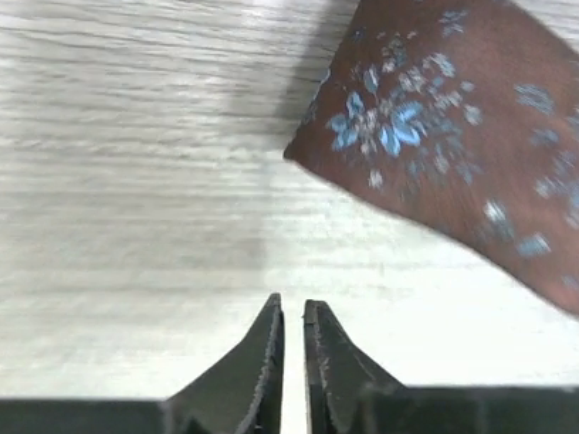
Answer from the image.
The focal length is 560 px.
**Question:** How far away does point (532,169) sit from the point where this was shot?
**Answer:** In camera coordinates, point (532,169) has a depth of 11.6 centimetres.

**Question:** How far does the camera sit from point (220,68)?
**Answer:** Point (220,68) has a depth from the camera of 15.4 centimetres.

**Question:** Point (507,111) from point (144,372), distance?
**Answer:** Taking depth into account, point (507,111) and point (144,372) are 13.1 centimetres apart.

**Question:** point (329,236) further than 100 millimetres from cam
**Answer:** Yes.

